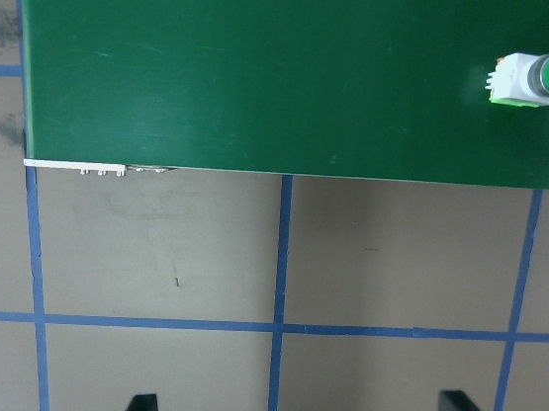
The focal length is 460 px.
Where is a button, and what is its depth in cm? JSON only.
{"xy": [528, 79], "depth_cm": 31.8}
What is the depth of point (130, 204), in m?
0.436
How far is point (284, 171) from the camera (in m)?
0.360
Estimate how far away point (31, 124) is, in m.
0.351
